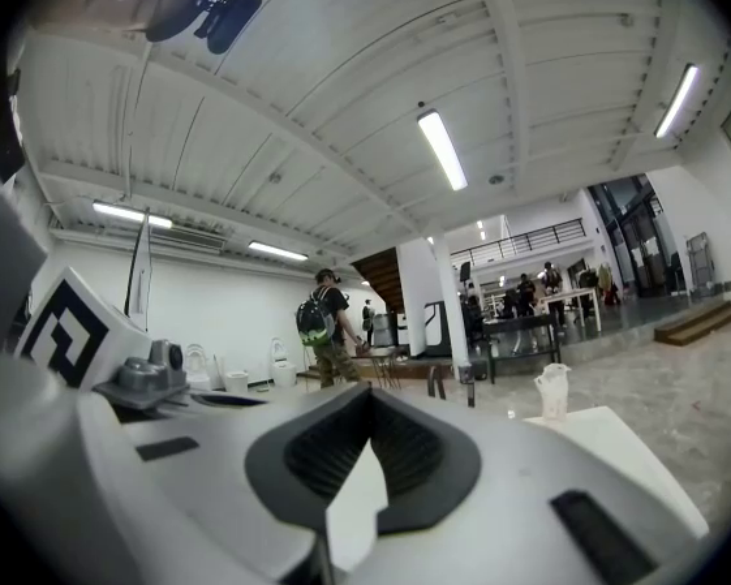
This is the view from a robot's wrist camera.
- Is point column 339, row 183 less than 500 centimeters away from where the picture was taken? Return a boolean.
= true
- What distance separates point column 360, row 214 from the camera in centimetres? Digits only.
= 318
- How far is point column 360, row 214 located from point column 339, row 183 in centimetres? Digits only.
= 86
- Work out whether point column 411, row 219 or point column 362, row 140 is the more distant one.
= point column 411, row 219
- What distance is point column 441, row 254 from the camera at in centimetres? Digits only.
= 327
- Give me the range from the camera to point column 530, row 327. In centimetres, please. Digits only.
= 211
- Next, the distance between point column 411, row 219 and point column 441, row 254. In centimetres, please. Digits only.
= 84
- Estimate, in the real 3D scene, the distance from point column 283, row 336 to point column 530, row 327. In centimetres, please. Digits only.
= 489
